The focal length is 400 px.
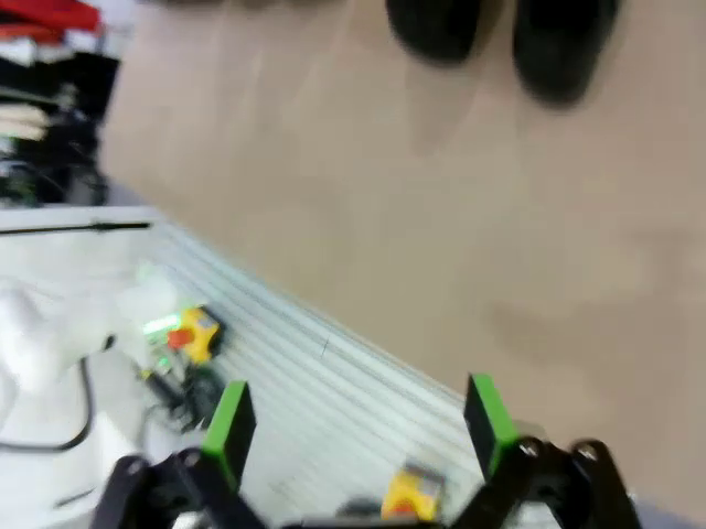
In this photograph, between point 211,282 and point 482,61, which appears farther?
point 211,282

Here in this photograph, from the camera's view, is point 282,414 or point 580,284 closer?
point 580,284

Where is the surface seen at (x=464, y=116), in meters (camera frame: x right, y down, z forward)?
(0.105, -0.147, 0.346)

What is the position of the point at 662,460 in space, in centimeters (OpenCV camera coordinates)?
(30.4, 18.4, 27.5)

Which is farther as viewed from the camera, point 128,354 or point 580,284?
point 128,354

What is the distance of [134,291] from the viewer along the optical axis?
748 mm

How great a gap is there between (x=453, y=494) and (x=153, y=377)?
0.711 m

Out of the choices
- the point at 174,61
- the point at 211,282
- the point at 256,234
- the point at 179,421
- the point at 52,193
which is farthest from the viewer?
the point at 52,193

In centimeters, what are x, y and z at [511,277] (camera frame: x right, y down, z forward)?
(14.3, 0.4, 34.3)

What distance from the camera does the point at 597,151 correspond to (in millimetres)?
289

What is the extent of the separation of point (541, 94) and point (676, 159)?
13.5 cm

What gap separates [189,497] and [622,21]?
440 mm

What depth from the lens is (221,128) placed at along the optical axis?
0.507 metres

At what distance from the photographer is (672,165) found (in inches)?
10.01

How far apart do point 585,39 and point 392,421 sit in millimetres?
546

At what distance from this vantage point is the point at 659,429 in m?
0.278

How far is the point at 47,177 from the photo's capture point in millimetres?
2373

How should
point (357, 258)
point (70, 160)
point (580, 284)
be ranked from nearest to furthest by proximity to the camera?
point (580, 284) → point (357, 258) → point (70, 160)

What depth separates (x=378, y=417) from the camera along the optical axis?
591 millimetres

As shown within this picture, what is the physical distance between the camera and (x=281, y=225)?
0.469 metres

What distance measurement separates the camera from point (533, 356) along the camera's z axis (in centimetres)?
33.9

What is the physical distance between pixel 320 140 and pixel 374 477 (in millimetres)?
529

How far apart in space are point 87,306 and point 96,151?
2.271 meters
